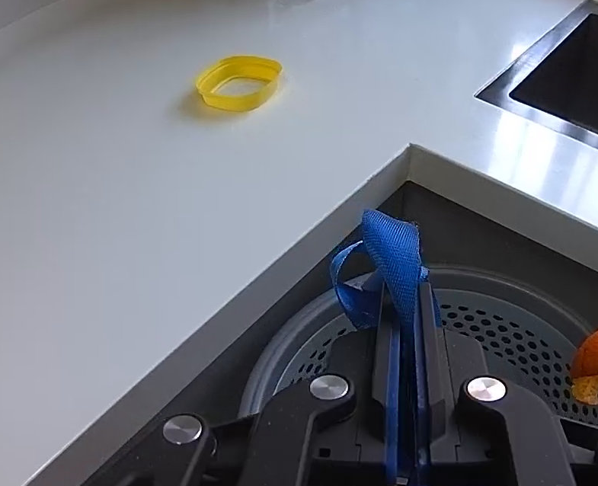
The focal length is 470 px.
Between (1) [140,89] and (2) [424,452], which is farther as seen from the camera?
(1) [140,89]

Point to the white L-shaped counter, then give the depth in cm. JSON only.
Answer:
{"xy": [62, 202], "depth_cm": 32.7}

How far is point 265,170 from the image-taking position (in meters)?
0.33

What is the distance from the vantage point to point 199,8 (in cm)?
57.5

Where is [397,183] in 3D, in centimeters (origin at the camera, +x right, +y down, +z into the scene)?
(7.6, -4.6, 35.3)

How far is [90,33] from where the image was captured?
555 millimetres

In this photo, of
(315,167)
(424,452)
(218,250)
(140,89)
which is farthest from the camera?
(140,89)

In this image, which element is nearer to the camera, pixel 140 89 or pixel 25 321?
pixel 25 321

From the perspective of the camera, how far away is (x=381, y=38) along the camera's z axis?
47.1 cm

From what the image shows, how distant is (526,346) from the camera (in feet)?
1.14

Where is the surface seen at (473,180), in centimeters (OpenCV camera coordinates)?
(12.6, -4.4, 31.9)

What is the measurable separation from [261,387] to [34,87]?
0.42 m

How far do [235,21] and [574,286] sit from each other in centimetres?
47.8

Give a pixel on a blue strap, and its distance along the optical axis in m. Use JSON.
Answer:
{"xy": [386, 270], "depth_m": 0.111}

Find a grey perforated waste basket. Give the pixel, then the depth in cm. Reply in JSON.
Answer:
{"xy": [503, 331], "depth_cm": 35.6}

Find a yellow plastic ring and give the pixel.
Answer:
(238,80)

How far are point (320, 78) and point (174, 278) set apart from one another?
244mm

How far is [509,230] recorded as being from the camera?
0.33 m

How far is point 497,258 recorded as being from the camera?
360mm

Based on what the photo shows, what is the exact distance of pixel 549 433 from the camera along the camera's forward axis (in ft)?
0.21

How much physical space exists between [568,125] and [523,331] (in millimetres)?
182
